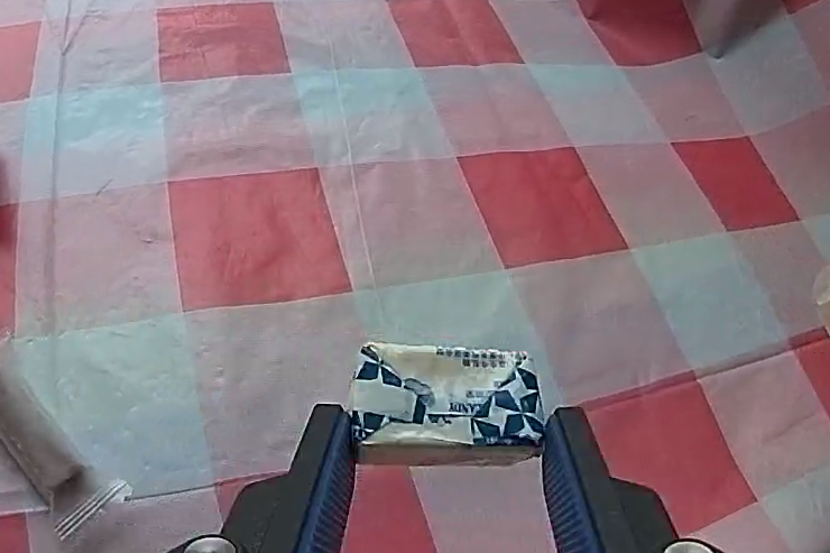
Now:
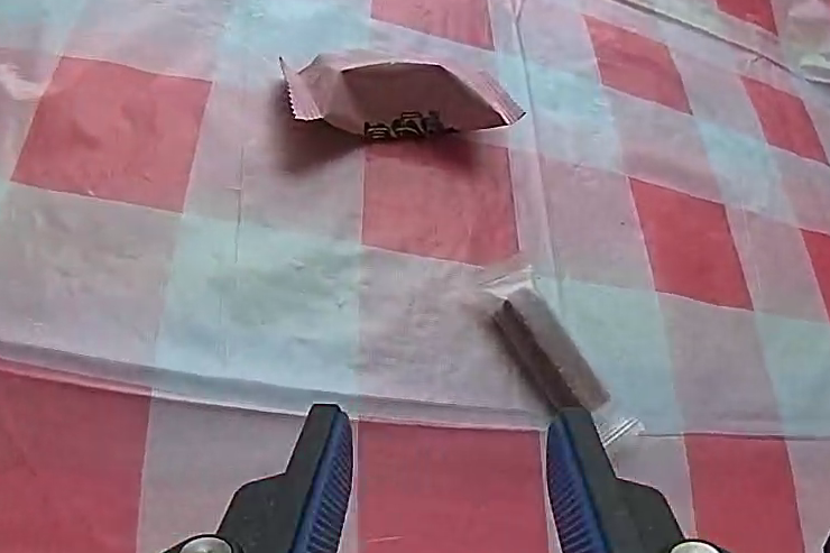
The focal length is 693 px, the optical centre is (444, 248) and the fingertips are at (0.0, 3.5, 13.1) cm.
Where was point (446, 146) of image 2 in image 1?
out of view
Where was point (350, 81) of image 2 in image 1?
out of view
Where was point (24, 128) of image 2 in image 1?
out of view
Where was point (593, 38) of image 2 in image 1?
[163, 33]
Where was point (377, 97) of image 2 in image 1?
out of view
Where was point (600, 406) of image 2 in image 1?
[73, 476]
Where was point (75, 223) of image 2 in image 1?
out of view
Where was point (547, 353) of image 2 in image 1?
[10, 428]
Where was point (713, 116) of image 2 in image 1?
[328, 62]
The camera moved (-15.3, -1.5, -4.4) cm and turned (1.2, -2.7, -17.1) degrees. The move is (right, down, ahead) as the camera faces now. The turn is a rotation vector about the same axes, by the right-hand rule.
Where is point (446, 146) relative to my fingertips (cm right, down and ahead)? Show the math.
In image 1: out of view, so can't triangulate
Depth: about 24.9 cm
Right of the camera = (x - centre x) * depth / focal length = (446 - 444) * 24.9 / 693 = 0.1 cm
Down from the camera = (y - centre y) * depth / focal length = (146 - 248) * 24.9 / 693 = -3.7 cm
From the fingertips = (right, down, depth) - fingertips = (0.1, -3.7, 24.9) - (0.0, 3.5, 13.1) = (0.1, -7.2, 11.8) cm
Would closing now pinch that exact spot? no
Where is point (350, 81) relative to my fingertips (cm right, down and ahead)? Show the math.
In image 1: out of view, so can't triangulate
Depth: about 22.2 cm
Right of the camera: about -3.1 cm
Down from the camera: about -5.5 cm
From the fingertips = (right, down, depth) - fingertips = (-3.1, -5.5, 22.2) - (0.0, 3.5, 13.1) = (-3.1, -9.0, 9.1) cm
Would closing now pinch that exact spot? no
